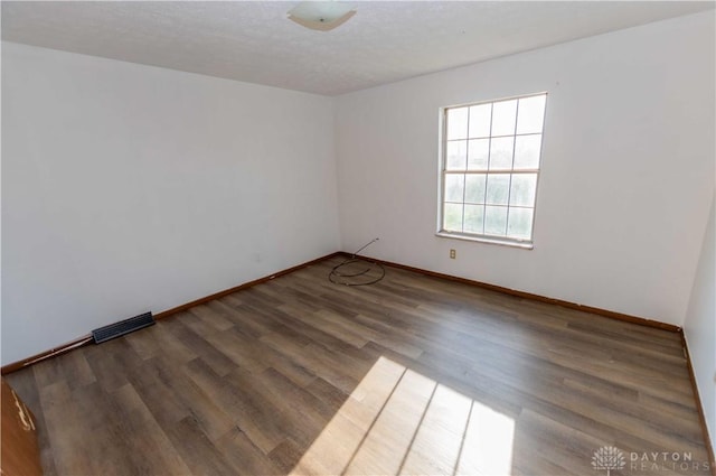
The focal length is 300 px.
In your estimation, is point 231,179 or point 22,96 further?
point 231,179

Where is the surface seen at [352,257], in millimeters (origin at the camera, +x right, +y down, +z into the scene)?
(-81, 306, 4875)

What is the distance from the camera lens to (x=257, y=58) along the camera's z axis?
8.78ft

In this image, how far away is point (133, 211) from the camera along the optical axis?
287 centimetres

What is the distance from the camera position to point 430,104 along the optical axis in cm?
349

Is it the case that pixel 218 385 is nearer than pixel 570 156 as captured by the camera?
Yes

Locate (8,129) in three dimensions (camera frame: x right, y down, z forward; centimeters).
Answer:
(-255, -79, 221)

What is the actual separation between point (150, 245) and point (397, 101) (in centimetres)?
320

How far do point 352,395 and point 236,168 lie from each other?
2789 millimetres

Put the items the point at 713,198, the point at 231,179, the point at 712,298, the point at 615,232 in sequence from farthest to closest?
the point at 231,179
the point at 615,232
the point at 713,198
the point at 712,298

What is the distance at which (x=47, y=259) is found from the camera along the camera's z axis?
2480 millimetres

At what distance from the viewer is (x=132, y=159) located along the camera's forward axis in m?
2.80

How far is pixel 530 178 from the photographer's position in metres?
3.05

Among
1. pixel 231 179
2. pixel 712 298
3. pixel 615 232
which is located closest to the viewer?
pixel 712 298

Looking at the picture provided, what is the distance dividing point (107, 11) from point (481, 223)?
3567 mm

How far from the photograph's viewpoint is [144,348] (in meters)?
2.65

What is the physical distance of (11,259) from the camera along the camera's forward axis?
2324 millimetres

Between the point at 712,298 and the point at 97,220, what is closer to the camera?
the point at 712,298

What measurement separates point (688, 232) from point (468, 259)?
179cm

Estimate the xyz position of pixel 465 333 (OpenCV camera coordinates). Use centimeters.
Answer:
(95, 84, 267)

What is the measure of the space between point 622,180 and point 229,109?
3.87 meters

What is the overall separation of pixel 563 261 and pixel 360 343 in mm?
2117

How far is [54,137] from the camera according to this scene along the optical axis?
240 cm
